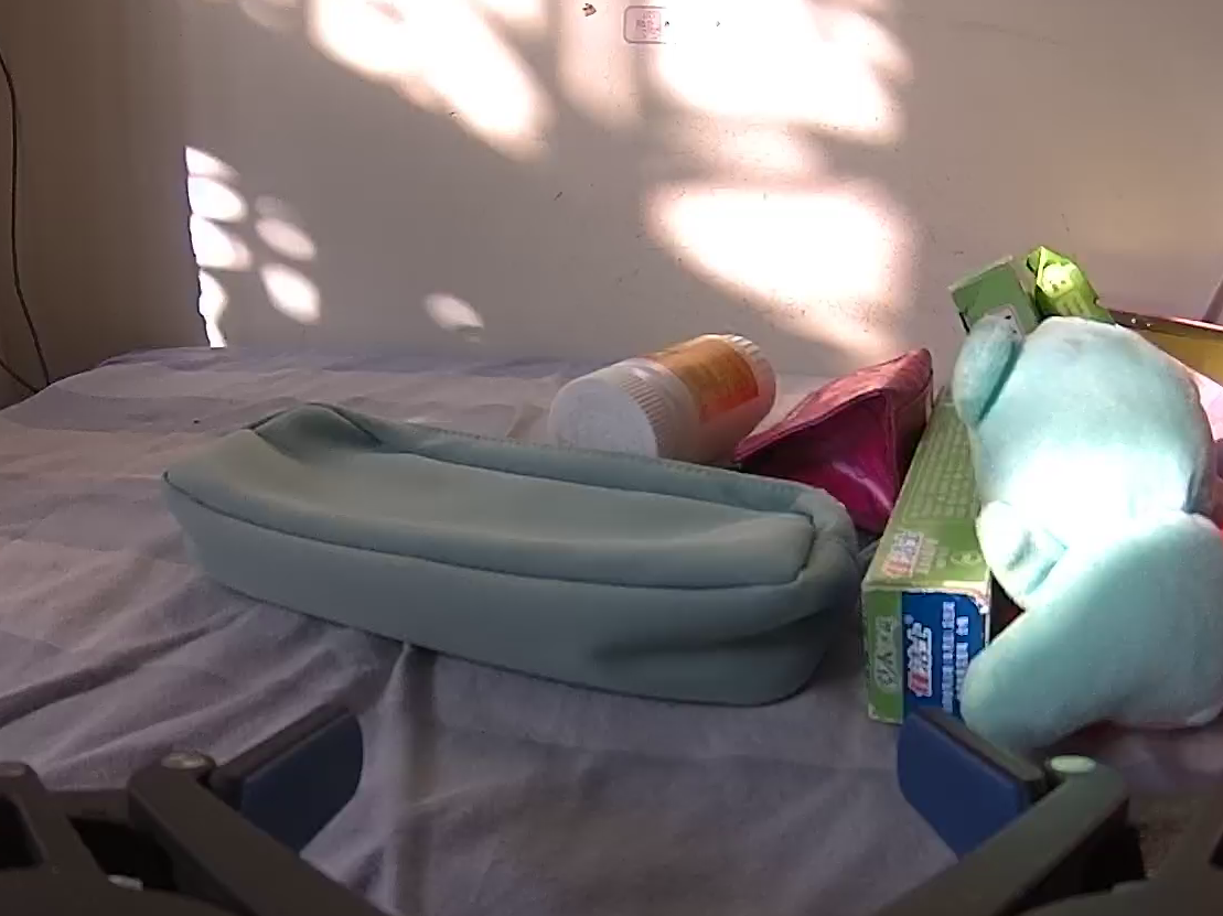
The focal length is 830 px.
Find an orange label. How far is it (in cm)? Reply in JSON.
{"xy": [718, 375], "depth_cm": 32.2}
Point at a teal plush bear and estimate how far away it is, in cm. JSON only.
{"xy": [1101, 520], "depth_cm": 16.5}
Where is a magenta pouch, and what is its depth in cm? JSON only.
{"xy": [848, 440], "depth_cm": 28.2}
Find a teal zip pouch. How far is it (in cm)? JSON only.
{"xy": [514, 551], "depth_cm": 20.6}
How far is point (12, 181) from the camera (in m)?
0.49
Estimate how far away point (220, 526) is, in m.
0.23
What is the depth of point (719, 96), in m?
0.44
